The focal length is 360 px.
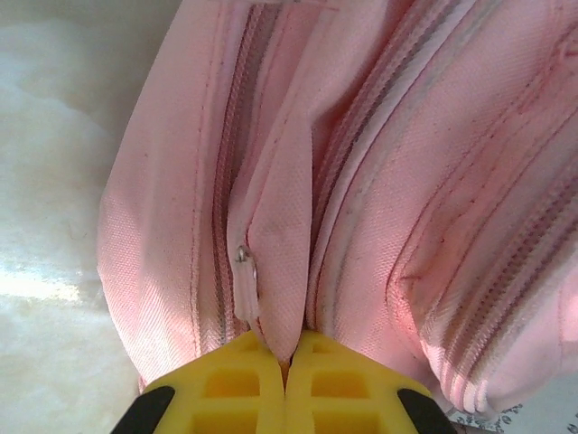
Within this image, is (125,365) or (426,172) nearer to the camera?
(426,172)

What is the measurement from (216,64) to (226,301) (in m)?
0.06

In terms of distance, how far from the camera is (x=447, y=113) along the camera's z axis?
0.292 ft

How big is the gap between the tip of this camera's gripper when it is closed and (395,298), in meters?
0.03

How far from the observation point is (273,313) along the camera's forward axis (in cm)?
7.5

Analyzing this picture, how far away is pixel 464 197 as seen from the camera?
0.10m

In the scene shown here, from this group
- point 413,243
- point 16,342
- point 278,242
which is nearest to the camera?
point 278,242

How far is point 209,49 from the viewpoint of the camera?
80 mm

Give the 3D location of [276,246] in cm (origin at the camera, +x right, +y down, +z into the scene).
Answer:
(-0.1, 0.5, 7.3)

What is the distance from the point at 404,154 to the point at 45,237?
0.14 m

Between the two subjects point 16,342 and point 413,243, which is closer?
point 413,243

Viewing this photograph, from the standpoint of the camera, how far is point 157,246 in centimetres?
9.1

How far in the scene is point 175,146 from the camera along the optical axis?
0.09 m

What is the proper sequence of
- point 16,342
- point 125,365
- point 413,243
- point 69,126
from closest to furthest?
point 413,243, point 69,126, point 16,342, point 125,365

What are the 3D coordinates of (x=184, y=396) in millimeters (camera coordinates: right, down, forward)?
(-17, 30, 61)

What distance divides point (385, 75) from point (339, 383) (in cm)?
6.8

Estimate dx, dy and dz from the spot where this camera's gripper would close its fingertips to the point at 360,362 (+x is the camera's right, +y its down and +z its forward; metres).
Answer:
(0.015, -0.005, -0.021)

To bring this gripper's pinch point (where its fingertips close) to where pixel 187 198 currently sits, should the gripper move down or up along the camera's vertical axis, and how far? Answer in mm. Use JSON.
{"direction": "up", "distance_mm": 40}

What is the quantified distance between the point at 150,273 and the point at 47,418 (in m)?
0.14

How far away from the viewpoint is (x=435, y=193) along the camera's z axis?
97 mm

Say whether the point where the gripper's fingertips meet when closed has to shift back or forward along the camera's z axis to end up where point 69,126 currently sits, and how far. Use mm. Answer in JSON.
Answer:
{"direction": "forward", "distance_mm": 33}

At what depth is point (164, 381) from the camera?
6.5cm

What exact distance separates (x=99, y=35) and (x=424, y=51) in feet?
0.35

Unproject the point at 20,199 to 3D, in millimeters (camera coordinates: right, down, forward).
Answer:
(-96, -8, 128)

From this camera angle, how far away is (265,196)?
74 millimetres

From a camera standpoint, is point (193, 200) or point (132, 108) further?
point (132, 108)
